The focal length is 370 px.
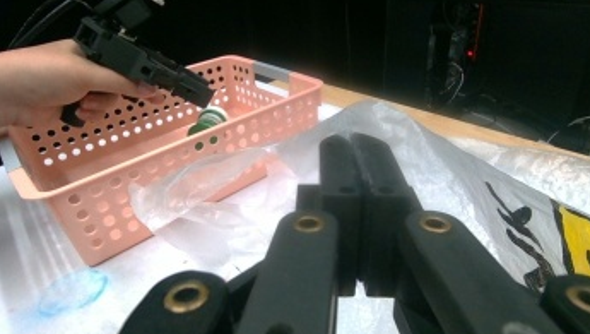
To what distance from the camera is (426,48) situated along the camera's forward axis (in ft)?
5.345

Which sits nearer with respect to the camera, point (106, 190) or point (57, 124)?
point (106, 190)

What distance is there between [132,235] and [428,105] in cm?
177.4

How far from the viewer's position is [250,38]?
1431mm

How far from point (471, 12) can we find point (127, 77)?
1911 millimetres

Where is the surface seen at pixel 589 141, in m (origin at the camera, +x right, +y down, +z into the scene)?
(1.206, -0.104, 1.429)

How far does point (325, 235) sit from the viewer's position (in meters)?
0.070

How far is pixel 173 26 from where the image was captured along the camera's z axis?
47.29 inches

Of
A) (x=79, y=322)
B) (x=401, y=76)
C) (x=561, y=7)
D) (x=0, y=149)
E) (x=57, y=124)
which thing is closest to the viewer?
(x=79, y=322)

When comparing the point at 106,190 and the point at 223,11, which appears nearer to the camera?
the point at 106,190

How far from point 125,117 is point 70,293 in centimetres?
25.4

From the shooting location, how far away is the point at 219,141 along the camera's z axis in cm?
35.7

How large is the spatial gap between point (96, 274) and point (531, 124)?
1.876 meters

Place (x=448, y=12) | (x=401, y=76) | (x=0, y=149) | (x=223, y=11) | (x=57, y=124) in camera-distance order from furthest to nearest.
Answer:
(x=448, y=12) > (x=401, y=76) > (x=223, y=11) > (x=57, y=124) > (x=0, y=149)

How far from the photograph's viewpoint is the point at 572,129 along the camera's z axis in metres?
1.484

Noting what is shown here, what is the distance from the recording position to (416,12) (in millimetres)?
1493

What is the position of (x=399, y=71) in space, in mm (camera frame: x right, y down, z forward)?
(456, -417, 1578)

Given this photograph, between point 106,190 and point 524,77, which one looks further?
point 524,77

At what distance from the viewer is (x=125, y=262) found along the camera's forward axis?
1.069ft

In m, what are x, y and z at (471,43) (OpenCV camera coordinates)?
(0.924, -0.645, 1.860)

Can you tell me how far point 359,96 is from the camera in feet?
2.065

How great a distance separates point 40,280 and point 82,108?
0.580 feet

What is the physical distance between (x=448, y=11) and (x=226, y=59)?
5.599ft
